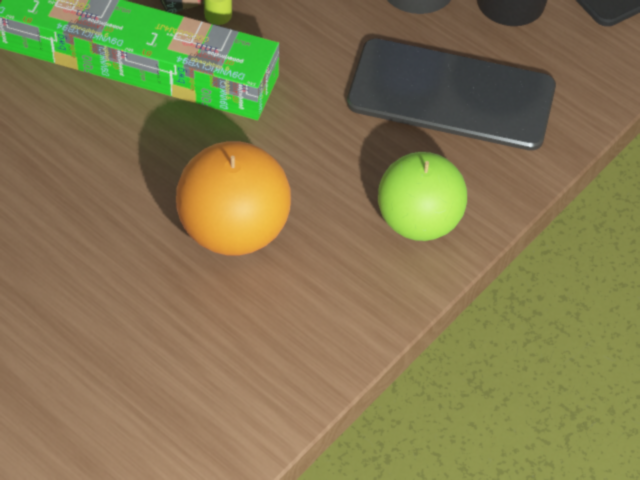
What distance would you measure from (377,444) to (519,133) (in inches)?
26.58

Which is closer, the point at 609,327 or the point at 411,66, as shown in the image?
the point at 411,66

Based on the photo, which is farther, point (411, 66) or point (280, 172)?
point (411, 66)

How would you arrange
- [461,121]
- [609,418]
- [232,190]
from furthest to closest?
[609,418] → [461,121] → [232,190]

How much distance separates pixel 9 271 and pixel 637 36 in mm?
516

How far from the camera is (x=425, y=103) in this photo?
49.18 inches

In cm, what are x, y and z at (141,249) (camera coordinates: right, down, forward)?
(-12.5, 0.7, 117.7)

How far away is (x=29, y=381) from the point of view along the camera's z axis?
3.654 feet

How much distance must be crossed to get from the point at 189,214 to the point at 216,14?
0.220 metres

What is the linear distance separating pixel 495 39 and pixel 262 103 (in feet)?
0.637

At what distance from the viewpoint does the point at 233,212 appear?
112.2 centimetres

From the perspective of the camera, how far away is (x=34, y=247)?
3.854ft

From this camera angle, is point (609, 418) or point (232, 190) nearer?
point (232, 190)

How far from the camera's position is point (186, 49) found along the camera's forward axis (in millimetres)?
1232

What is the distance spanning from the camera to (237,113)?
1246 mm

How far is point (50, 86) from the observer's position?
1.258 m

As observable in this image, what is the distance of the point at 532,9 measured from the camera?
4.239 feet

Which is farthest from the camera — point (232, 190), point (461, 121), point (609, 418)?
point (609, 418)

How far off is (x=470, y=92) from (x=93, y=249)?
0.306m

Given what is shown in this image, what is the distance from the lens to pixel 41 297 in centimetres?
115.1

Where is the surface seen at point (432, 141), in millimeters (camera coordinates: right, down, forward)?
(83, -73, 1239)

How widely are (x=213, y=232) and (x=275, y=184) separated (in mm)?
53

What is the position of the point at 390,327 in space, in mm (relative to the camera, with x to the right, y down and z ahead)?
(48, 60, 1146)
